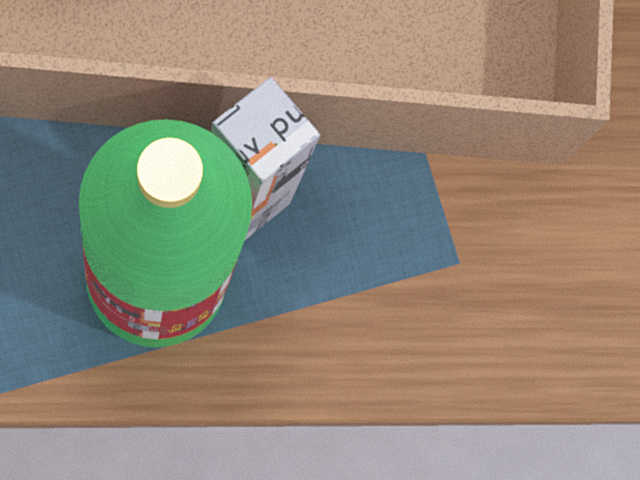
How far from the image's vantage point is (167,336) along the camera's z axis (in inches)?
44.57

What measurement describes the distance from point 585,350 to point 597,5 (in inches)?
8.88

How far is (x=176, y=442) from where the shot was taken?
6.040 ft

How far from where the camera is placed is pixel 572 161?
48.44 inches

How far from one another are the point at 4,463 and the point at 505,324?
2.505 feet

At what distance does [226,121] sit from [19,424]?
0.27 metres

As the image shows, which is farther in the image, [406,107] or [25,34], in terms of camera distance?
[25,34]

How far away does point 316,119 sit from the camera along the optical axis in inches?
45.42

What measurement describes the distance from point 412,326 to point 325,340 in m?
0.06

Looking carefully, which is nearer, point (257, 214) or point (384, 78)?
point (257, 214)

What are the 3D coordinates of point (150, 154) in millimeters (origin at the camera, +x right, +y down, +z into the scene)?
(-80, -40, 883)

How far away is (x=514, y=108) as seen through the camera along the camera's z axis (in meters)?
1.11

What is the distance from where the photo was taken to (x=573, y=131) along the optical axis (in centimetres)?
114.3

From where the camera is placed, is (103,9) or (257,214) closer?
(257,214)

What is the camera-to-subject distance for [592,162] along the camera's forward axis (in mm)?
1232

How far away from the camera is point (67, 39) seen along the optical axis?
3.959 feet

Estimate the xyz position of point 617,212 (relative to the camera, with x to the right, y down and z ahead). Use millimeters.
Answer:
(194, -18, 1227)
